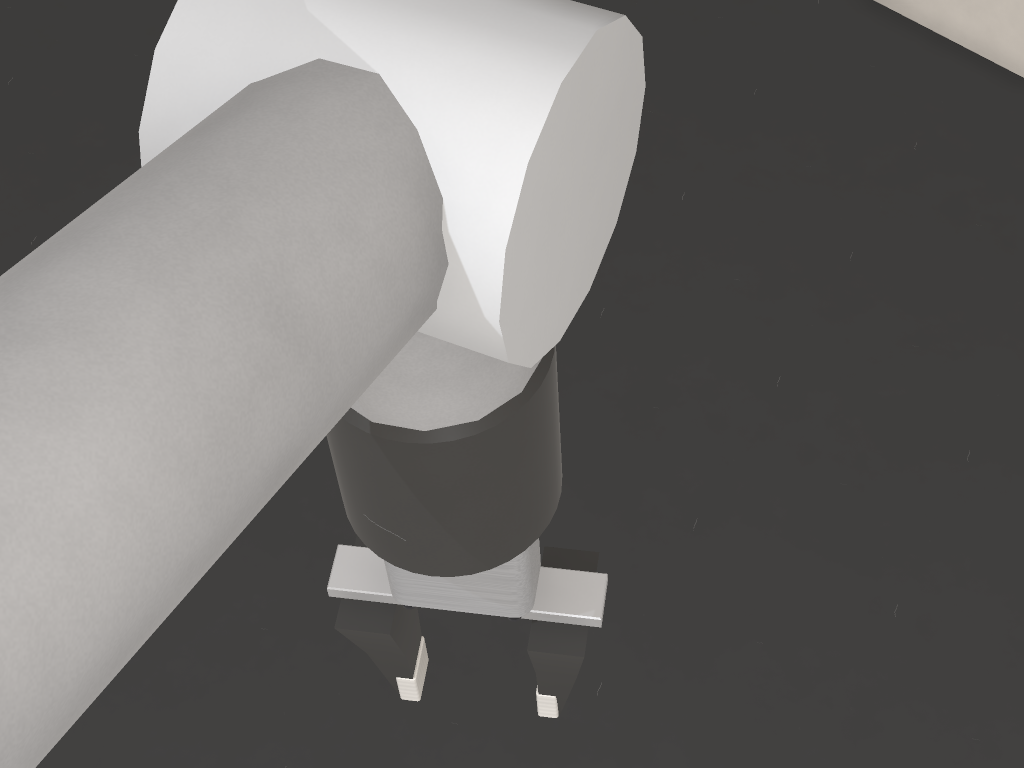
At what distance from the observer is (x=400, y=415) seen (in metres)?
0.407

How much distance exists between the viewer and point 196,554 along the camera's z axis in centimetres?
26.9

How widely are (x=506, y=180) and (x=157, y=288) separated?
8.1cm

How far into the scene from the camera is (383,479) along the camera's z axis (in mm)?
430

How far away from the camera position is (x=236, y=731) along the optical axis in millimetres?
1819

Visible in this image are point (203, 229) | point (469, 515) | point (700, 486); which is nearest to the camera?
point (203, 229)

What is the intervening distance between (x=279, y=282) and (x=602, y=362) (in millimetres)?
1872

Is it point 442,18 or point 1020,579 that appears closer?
point 442,18

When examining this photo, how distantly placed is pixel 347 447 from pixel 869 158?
6.800 ft

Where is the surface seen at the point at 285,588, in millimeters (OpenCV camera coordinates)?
(-266, 240, 1937)

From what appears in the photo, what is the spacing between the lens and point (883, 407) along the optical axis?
2.099 m

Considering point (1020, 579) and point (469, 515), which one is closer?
point (469, 515)

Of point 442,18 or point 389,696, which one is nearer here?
point 442,18

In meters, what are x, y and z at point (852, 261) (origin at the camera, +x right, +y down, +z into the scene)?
(0.467, -0.168, 2.263)

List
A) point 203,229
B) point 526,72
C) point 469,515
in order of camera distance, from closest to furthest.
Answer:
point 203,229 < point 526,72 < point 469,515

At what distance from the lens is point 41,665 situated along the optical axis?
23.5cm

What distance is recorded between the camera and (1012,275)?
88.28 inches

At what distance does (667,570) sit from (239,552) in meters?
0.509

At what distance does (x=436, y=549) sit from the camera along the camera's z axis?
1.488 ft

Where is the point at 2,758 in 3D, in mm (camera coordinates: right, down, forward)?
(-71, 52, 230)

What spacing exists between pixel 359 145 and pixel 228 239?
42mm

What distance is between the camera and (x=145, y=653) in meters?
1.884

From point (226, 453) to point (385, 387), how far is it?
0.129m
